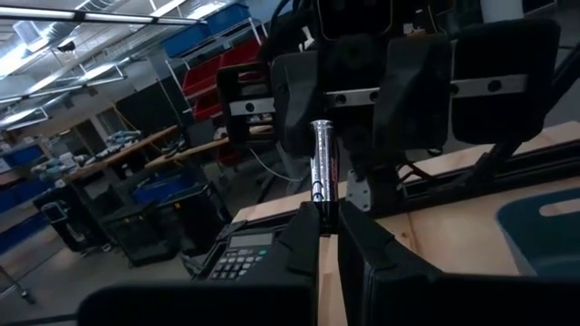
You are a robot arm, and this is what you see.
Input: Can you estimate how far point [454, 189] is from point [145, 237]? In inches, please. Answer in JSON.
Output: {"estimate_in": 105.8}
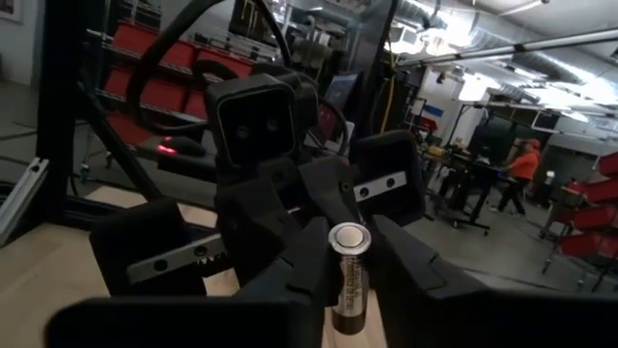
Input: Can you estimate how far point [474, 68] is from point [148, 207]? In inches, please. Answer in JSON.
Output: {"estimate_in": 218.5}
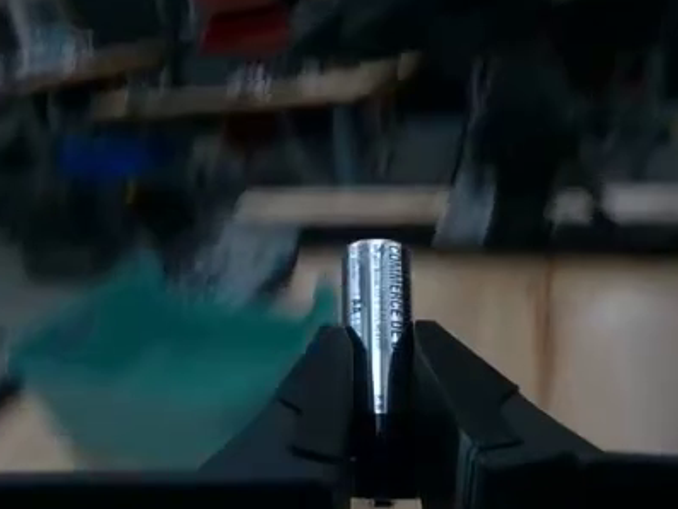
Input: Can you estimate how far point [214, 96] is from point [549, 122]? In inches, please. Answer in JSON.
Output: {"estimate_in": 95.2}
